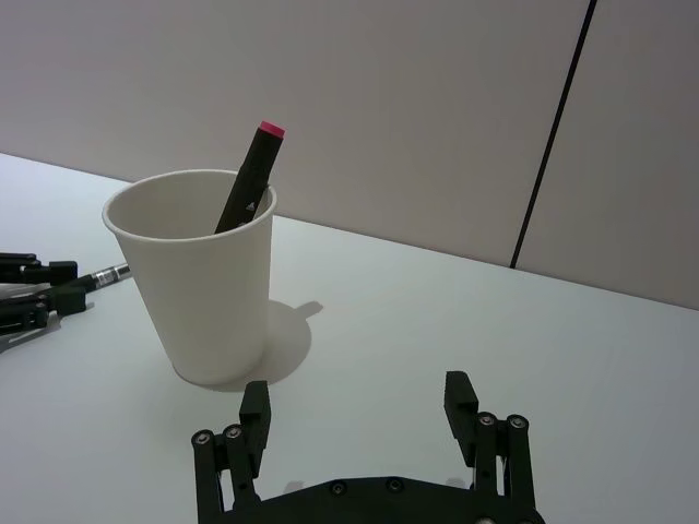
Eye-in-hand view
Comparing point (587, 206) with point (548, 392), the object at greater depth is point (587, 206).
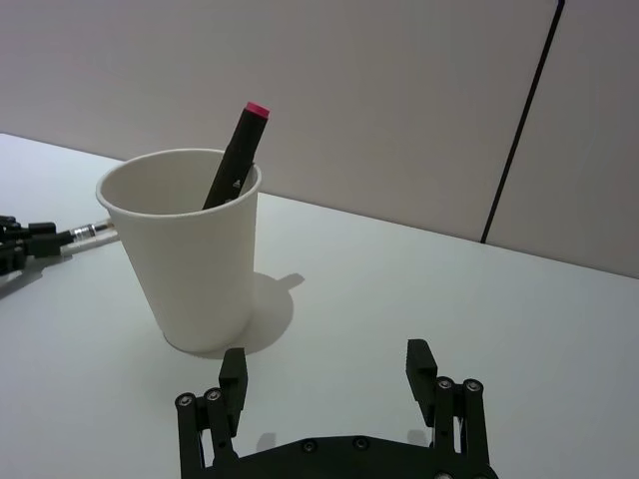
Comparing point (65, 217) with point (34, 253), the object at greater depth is point (65, 217).
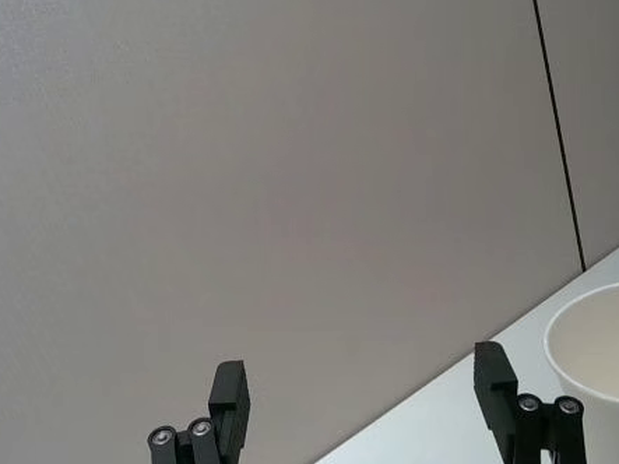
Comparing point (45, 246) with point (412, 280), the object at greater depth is point (412, 280).
